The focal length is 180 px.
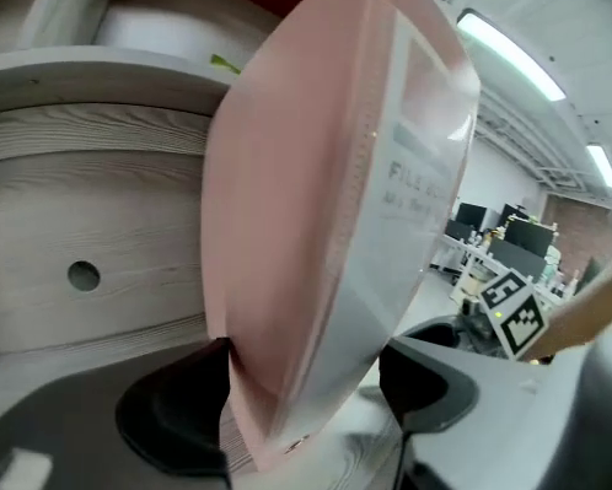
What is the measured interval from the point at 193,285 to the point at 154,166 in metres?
0.192

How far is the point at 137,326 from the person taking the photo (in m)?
0.217

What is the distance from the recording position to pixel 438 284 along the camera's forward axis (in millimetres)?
2526

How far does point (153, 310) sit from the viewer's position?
23.4 centimetres

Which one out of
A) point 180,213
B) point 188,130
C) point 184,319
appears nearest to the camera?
point 188,130

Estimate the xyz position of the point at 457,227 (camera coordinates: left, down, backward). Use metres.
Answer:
(-2.342, -0.286, -2.415)

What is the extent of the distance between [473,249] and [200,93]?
3035 millimetres

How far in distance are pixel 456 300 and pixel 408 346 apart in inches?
119.42

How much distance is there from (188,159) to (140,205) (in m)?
0.084

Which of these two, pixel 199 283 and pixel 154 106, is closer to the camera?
pixel 154 106

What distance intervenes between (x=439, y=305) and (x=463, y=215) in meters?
1.556

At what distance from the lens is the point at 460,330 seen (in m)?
0.204

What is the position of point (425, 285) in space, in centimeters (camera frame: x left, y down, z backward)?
(-168.6, 55.7, -231.7)

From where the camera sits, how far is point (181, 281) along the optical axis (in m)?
0.257

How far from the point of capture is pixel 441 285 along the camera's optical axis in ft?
8.260

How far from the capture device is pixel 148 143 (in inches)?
6.31

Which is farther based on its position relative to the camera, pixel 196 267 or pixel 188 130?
pixel 196 267

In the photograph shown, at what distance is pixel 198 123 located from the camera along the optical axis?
0.625 feet

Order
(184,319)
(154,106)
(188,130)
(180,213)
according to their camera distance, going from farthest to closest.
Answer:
1. (184,319)
2. (180,213)
3. (188,130)
4. (154,106)

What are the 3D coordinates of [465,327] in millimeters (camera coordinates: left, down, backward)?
(-223, 113, -199)

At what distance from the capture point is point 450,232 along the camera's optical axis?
2.556m

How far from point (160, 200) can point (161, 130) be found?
8.6 cm

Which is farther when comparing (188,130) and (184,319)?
(184,319)
